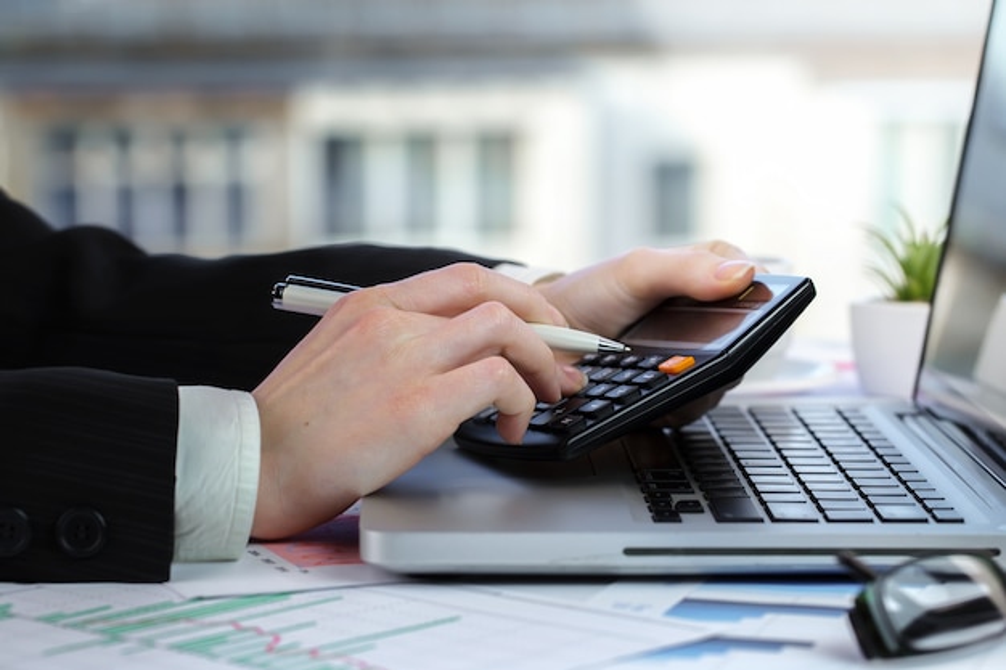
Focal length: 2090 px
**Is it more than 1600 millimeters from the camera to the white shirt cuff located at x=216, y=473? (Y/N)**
N

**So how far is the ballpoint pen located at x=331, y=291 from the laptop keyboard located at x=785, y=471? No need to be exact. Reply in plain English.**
approx 209 millimeters

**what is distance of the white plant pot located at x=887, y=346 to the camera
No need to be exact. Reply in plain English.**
1123 millimeters from the camera.

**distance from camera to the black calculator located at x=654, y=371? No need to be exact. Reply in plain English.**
It's roughly 812 millimeters from the lens.

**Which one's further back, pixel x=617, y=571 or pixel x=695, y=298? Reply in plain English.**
I think pixel x=695, y=298.

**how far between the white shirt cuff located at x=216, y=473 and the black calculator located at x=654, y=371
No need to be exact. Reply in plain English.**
Close to 175 millimeters.

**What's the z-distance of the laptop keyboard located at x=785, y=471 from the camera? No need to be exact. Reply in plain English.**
Approximately 808 millimeters.

